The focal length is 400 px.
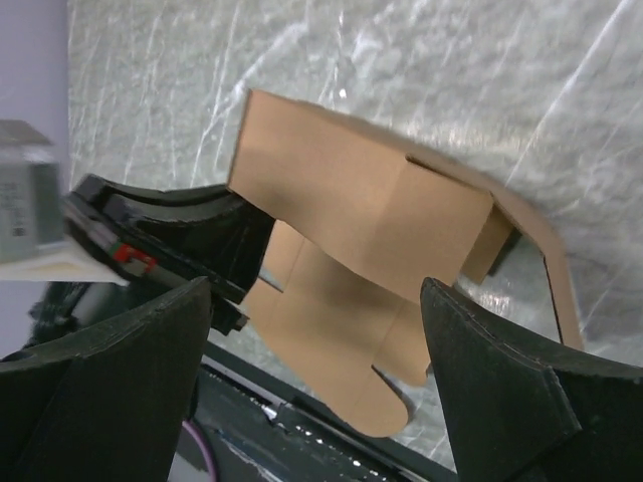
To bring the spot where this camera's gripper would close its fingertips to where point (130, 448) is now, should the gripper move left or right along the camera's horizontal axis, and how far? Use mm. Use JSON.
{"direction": "left", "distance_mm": 40}

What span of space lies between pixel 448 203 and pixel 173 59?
1.275ft

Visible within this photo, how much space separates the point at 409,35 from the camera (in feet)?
0.87

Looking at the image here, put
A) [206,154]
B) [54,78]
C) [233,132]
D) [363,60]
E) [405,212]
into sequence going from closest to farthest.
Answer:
[405,212] → [363,60] → [233,132] → [206,154] → [54,78]

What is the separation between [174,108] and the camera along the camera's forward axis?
1.422 feet

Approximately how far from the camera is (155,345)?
10.1 centimetres

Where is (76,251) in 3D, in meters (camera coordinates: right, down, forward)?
(-0.102, 0.005, 0.158)

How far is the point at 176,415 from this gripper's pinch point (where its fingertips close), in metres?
0.06

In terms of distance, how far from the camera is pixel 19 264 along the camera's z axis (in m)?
0.14

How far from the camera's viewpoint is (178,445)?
0.47 meters

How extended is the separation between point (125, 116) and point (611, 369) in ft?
1.83

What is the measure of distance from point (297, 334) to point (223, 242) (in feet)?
0.48

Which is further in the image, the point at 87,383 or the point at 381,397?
the point at 381,397

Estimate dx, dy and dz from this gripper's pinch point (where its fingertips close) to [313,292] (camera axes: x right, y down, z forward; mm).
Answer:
(-7, 27, 184)

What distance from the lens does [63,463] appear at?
0.231 feet

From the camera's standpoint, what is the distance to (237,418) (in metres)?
0.41

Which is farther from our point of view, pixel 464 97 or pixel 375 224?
pixel 464 97

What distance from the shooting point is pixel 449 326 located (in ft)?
0.38

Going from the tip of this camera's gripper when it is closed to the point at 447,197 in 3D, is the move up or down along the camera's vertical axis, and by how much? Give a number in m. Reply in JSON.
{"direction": "up", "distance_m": 0.036}

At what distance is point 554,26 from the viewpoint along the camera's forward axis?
216 millimetres

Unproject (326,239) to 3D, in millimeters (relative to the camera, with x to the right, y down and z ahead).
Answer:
(-1, 0, 194)

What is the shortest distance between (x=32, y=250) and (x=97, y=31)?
1.703 feet

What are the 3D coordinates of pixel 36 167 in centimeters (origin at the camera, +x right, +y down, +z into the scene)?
(-9.9, -2.4, 13.3)

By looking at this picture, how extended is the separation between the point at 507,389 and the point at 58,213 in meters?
0.15

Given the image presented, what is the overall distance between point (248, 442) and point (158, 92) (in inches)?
15.51

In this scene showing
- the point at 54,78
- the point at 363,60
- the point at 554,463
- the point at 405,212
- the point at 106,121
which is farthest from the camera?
the point at 54,78

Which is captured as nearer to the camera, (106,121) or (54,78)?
(106,121)
